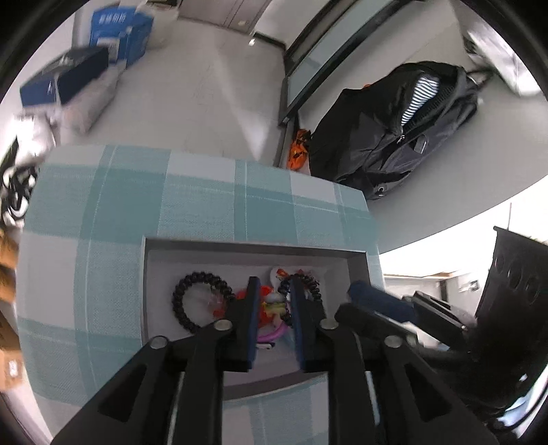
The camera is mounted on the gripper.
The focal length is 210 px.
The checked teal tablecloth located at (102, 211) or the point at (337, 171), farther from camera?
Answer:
point at (337, 171)
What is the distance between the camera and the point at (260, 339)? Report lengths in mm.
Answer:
151
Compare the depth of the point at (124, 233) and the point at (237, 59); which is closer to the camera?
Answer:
point at (124, 233)
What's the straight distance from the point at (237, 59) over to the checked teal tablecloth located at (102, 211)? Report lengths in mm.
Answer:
1518
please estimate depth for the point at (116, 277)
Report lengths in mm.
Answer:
128
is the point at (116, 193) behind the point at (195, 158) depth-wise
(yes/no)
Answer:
No.
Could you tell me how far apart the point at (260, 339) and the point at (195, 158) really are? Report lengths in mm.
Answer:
179
